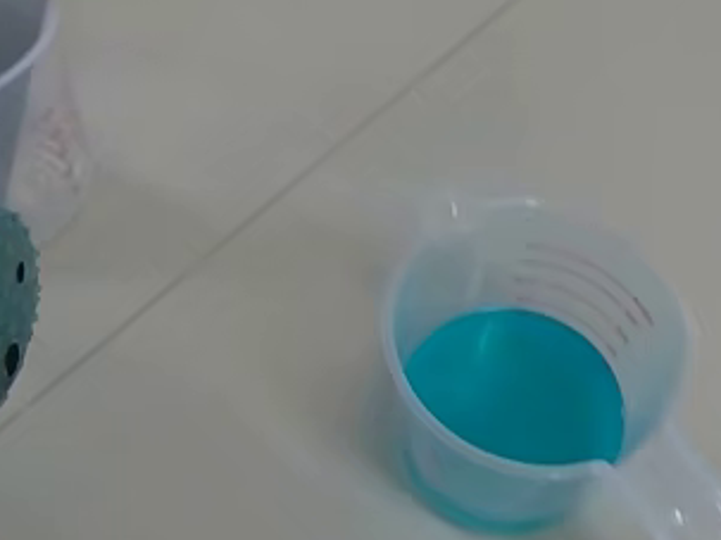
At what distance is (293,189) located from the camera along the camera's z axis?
0.40m

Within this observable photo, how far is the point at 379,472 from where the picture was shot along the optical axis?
0.34m

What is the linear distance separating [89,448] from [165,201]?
107 millimetres

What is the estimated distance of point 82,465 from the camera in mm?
341

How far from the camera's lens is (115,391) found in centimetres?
35.6

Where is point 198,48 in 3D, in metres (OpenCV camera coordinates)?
(-0.075, -0.104, 0.446)

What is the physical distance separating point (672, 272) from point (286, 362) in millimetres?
164

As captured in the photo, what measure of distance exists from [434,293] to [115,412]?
12.5 cm

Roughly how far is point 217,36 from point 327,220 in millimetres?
118

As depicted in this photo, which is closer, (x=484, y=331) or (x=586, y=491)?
(x=586, y=491)

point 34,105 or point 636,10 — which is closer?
point 34,105

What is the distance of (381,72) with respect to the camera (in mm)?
440

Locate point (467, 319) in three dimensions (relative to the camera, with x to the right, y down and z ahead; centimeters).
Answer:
(3.8, 1.8, 32.9)

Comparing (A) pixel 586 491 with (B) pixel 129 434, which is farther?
(B) pixel 129 434

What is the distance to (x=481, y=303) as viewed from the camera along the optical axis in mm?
327

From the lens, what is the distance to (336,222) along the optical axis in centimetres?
39.5

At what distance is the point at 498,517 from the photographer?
0.31 meters

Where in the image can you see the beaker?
(660, 367)
